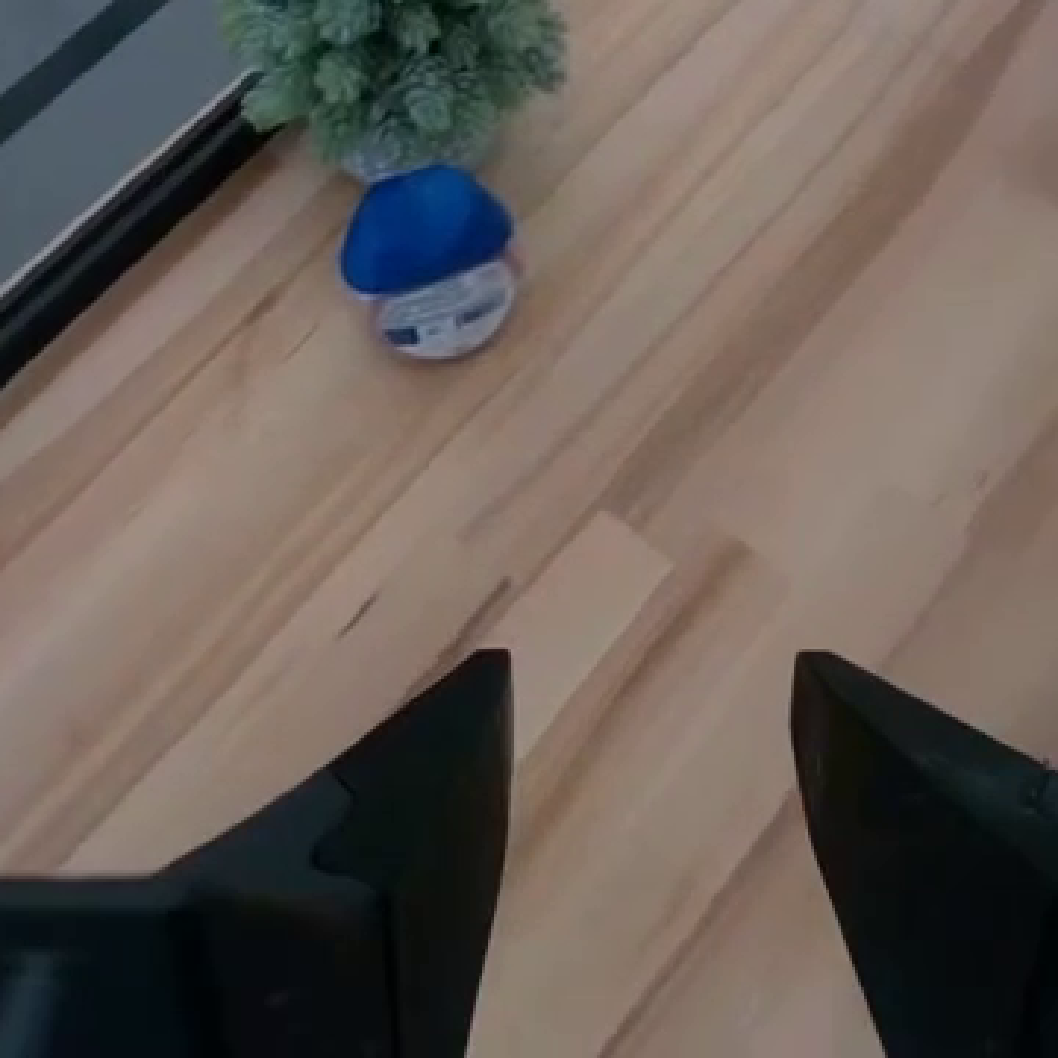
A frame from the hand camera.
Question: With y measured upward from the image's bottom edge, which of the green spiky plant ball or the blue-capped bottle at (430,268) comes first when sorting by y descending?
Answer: the green spiky plant ball

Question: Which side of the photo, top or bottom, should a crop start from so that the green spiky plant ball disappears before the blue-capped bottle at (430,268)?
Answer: top

